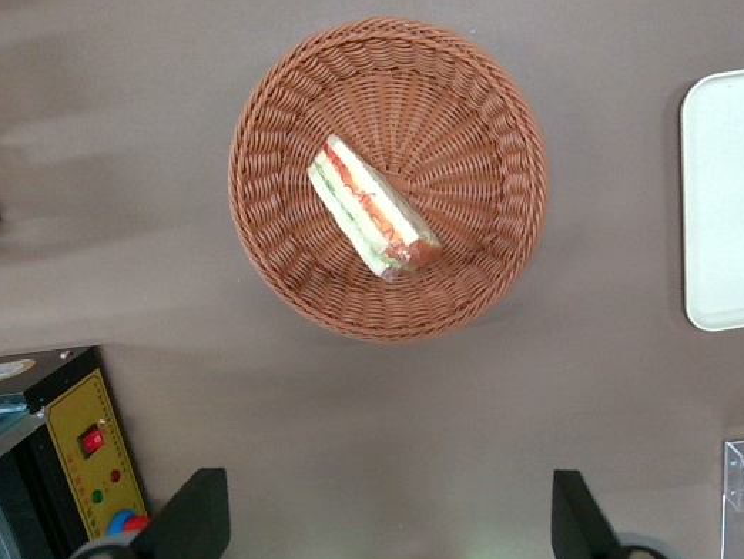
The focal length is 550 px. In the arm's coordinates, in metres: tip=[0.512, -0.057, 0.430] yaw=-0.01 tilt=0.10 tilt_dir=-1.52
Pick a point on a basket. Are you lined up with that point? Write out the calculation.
Basket: at (414, 97)
Where the gripper would land: (416, 267)
Offset right in the picture ≈ -0.001 m
Offset up in the picture ≈ 0.142 m
Picture right, in the arm's axes = (cos(yaw), sin(yaw)) = (cos(-0.01), sin(-0.01)) = (1.000, -0.010)
Picture up, in the arm's axes = (-sin(yaw), cos(yaw)) = (0.010, 1.000)
Move = offset right · picture right + offset up · picture up = -0.001 · (1.000, -0.010) + 0.142 · (0.010, 1.000) = (0.000, 0.142) m
Goal = tip + move = (0.512, -0.057) + (0.000, 0.142) = (0.512, 0.085) m
Distance to move = √(0.000² + 0.142²) = 0.142 m
Lined up (within 0.02 m)? 0.142 ≥ 0.02, so no
